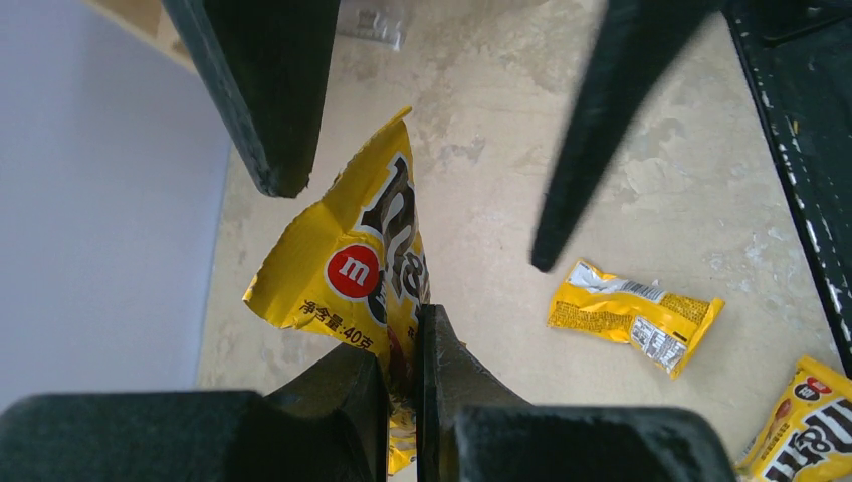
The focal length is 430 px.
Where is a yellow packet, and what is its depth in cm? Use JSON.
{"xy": [608, 306], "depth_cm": 33.0}
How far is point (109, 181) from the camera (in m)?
0.60
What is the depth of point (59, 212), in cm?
54.2
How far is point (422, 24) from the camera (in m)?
0.58
